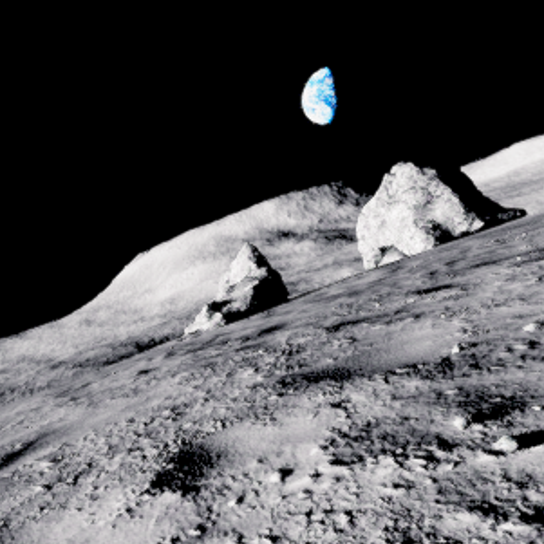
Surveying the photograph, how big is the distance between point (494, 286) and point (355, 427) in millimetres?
2969

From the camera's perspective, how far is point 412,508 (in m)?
1.52

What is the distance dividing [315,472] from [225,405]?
152cm

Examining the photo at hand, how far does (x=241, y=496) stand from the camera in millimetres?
1943

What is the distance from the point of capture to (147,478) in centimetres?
248

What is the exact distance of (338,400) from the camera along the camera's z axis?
275 centimetres

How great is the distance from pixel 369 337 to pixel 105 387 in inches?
184

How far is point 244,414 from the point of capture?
9.98 ft

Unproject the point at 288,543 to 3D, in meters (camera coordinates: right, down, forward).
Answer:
(0.04, 0.74, 1.52)

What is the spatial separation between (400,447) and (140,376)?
6.02 metres

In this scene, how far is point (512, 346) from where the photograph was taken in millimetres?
2731

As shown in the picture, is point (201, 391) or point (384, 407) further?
point (201, 391)

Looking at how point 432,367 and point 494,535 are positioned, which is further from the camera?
point 432,367

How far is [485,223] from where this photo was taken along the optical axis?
32.4 m

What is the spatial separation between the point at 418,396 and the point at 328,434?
407mm

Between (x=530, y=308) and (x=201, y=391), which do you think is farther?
(x=201, y=391)

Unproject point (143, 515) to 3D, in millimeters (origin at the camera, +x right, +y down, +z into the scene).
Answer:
(-480, 917, 2029)

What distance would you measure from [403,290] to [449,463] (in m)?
5.35

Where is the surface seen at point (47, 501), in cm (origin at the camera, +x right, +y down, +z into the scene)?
(-110, 113, 259)

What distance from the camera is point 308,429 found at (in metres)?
2.45

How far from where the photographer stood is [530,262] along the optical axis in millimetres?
5600

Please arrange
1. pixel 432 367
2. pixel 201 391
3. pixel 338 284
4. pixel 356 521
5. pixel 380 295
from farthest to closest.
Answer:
pixel 338 284 → pixel 380 295 → pixel 201 391 → pixel 432 367 → pixel 356 521

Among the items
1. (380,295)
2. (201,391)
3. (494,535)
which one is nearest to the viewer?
(494,535)
